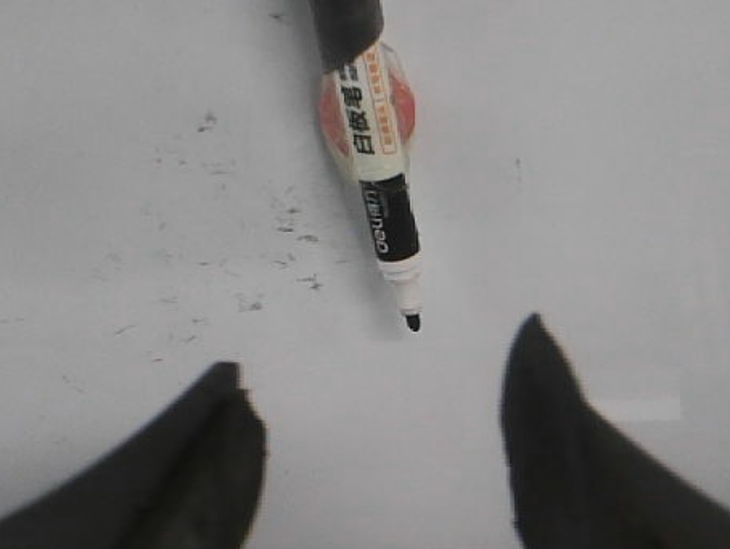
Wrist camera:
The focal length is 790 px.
How much more distant from the viewpoint is the surface at (359,541) than the surface at (550,12)? Spell it out.
Answer: ten centimetres
Let me know the depth of the surface at (190,194). Spell it out.
Answer: twenty-six centimetres
Using depth, how far is the surface at (431,491) from the surface at (274,309)? Spell it out.
Answer: ten centimetres
Work out which of the surface at (274,309) and the surface at (333,515) is closer to the camera.
Answer: the surface at (274,309)
Any idea how far the surface at (333,515) is from the surface at (359,541)? Spell it out.
Answer: two centimetres
What's the length of the vector from the surface at (190,194) to the surface at (550,12)? Spell it out.
Answer: thirteen centimetres
